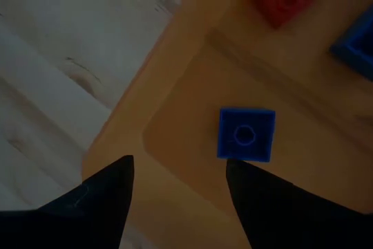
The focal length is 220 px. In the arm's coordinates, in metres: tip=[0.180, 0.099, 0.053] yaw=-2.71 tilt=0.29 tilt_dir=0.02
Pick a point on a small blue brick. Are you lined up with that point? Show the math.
Small blue brick: pixel (246, 134)
Where the gripper would land: (197, 131)
Error right in the picture ≈ 0.032 m
Error up in the picture ≈ 0.005 m
Picture right, in the arm's axes = (cos(yaw), sin(yaw)) = (cos(-2.71), sin(-2.71)) = (-0.908, -0.418)
Picture up, in the arm's axes = (-sin(yaw), cos(yaw)) = (0.418, -0.908)
Move = error right × picture right + error up × picture up = 0.032 × (-0.908, -0.418) + 0.005 × (0.418, -0.908) = (-0.027, -0.018) m
New position = tip + move = (0.180, 0.099) + (-0.027, -0.018) = (0.153, 0.081) m
Distance to move = √((-0.027)² + (-0.018)²) = 0.032 m
Lined up (within 0.02 m)? 0.032 ≥ 0.02, so no
